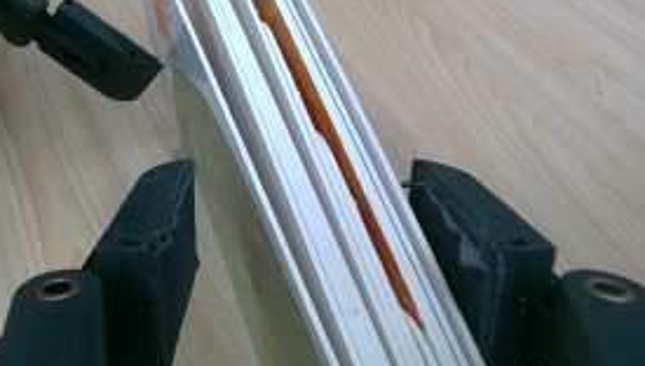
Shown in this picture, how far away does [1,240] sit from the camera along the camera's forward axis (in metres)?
0.202

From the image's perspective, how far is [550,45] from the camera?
32.0cm

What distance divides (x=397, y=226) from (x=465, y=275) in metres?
0.012

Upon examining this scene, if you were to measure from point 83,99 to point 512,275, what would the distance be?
0.239m

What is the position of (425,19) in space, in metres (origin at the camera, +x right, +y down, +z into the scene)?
(0.062, -0.101, 0.320)

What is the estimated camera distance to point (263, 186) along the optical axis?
0.085 m

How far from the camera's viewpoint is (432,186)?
0.093m

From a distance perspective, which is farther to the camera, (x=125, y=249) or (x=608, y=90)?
(x=608, y=90)

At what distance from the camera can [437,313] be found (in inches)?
3.02

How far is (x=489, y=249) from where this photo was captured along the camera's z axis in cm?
7.8

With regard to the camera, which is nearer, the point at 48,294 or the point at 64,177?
the point at 48,294

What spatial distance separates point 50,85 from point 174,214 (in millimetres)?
221

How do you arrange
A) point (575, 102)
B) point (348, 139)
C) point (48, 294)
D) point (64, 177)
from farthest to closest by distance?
point (575, 102)
point (64, 177)
point (348, 139)
point (48, 294)

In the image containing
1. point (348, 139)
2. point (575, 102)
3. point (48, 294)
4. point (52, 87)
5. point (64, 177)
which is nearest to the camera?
point (48, 294)

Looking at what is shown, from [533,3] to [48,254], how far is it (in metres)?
0.322

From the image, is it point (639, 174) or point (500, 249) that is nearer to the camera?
point (500, 249)

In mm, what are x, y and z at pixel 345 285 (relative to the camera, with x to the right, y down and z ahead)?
(3, 15, 75)

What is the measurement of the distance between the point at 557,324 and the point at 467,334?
0.012 metres

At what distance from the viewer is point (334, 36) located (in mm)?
302

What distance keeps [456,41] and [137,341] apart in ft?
0.932

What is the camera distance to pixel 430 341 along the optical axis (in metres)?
0.074

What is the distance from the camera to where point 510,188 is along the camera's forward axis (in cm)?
25.4

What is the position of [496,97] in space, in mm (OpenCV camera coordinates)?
(93, -47, 288)
